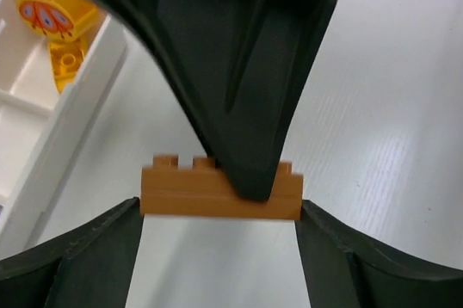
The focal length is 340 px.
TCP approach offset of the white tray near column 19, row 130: 15.2 cm
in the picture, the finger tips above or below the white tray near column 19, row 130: below
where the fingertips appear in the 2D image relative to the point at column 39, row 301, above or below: above
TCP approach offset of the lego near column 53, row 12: 20.5 cm
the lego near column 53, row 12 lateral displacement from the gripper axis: left by 14.5 cm
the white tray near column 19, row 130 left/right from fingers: left by 19.6 cm
